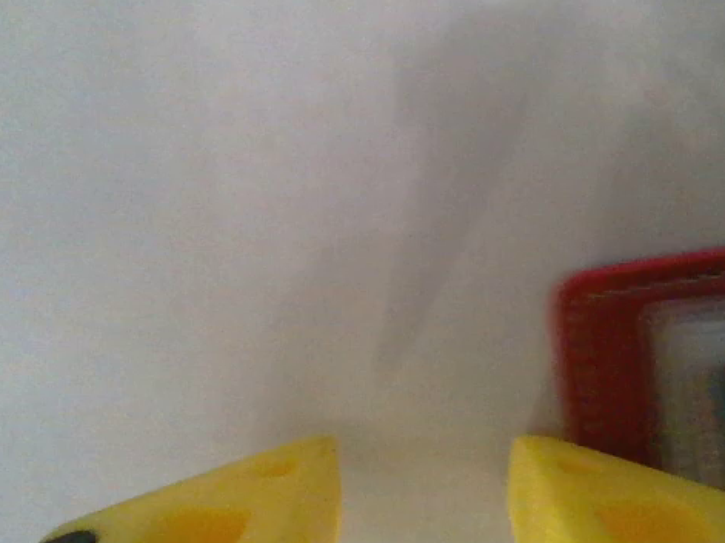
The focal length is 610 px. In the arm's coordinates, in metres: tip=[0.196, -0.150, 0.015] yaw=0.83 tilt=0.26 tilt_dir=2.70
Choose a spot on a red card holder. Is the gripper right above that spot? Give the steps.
Red card holder: pixel (602, 305)
Going straight down, the gripper lands at: (427, 453)
Offset right in the image ≈ 0.025 m
Offset up in the image ≈ 0.026 m
Image right, in the arm's axes = (cos(yaw), sin(yaw)) = (cos(0.83), sin(0.83)) = (0.675, 0.738)
Image up, in the arm's axes = (-sin(yaw), cos(yaw)) = (-0.738, 0.675)
Move = offset right × image right + offset up × image up = 0.025 × (0.675, 0.738) + 0.026 × (-0.738, 0.675) = (-0.002, 0.036) m
Goal = tip + move = (0.196, -0.150) + (-0.002, 0.036) = (0.194, -0.114) m
Distance to move = √((-0.002)² + 0.036²) = 0.036 m
Lined up (within 0.02 m)? 0.036 ≥ 0.02, so no
